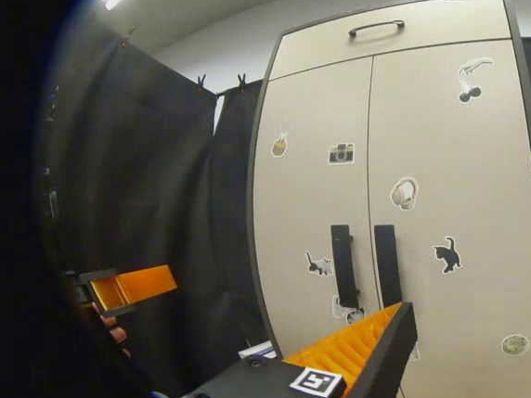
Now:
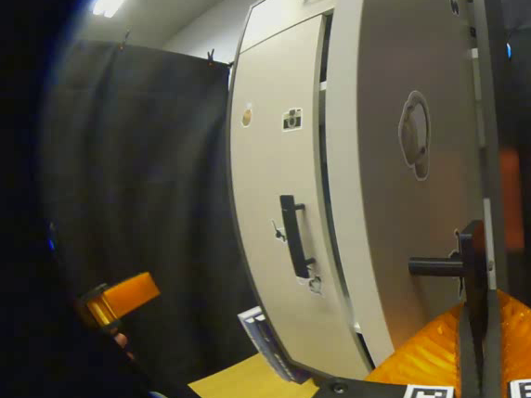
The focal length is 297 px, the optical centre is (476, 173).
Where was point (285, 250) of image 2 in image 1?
[327, 281]
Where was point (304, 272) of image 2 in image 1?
[353, 302]
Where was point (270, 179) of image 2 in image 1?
[312, 210]
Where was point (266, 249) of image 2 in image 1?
[291, 282]
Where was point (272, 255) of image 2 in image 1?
[297, 289]
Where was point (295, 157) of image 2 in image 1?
[345, 190]
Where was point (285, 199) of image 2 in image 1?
[338, 229]
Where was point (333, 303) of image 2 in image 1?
hidden
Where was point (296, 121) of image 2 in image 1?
[347, 156]
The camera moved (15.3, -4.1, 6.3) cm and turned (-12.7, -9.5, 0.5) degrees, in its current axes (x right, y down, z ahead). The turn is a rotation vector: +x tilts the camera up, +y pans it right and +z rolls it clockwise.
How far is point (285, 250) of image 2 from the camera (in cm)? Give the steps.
Same point in image 1: (327, 281)
Lens distortion: too large to triangulate
Estimated depth: about 43.2 cm
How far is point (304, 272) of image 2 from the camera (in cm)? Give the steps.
Same point in image 1: (353, 302)
Lens distortion: too large to triangulate
Estimated depth: about 38.7 cm
